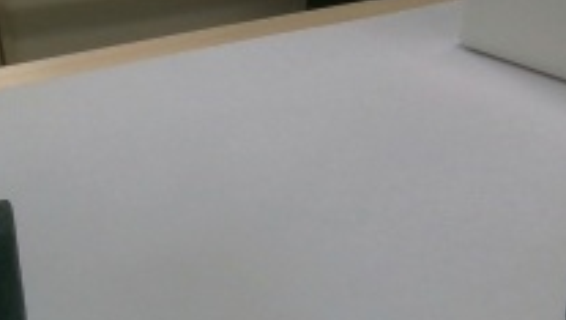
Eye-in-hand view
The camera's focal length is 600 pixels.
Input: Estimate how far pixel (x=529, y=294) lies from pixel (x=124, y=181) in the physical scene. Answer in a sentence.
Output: I get 19.0 centimeters.
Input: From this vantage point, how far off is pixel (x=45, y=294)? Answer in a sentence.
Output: Its depth is about 22.2 centimeters.
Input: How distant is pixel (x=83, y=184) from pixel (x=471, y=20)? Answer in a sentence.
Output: They're about 32.7 centimeters apart.
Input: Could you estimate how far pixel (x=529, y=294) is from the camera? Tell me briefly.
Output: Roughly 24.1 centimeters.
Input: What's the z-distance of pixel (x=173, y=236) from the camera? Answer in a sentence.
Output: I'd say 25.9 centimeters.
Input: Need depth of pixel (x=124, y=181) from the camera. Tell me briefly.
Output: Approximately 29.4 centimeters.
